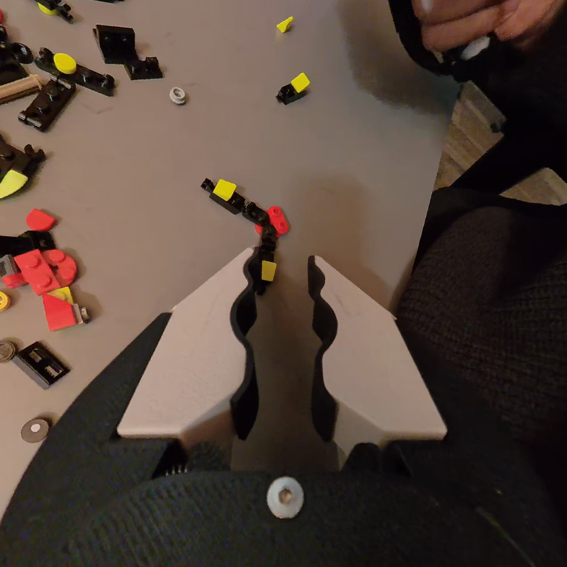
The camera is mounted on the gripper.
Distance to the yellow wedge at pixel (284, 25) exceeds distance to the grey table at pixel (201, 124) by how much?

38 mm

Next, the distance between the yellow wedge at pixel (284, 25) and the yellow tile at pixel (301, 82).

48 mm

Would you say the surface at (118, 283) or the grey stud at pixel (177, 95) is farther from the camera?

The grey stud at pixel (177, 95)

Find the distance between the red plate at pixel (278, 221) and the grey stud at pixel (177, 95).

84 mm

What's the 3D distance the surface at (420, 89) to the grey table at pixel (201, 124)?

213 mm

